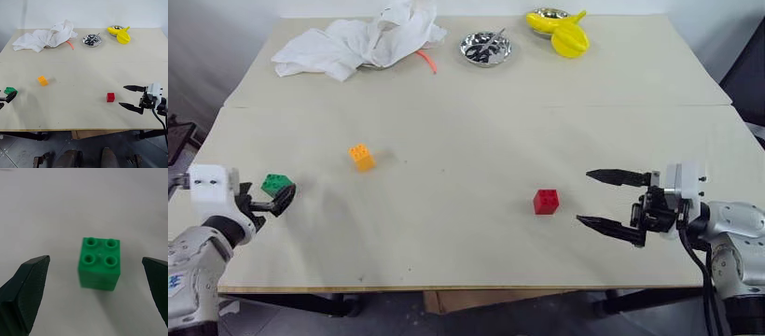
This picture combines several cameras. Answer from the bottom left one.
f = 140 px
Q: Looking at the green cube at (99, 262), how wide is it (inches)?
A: Roughly 1.2in.
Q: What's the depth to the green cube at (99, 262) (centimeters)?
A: That's 10.3cm.
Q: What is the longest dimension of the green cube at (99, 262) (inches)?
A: 1.7in end to end.
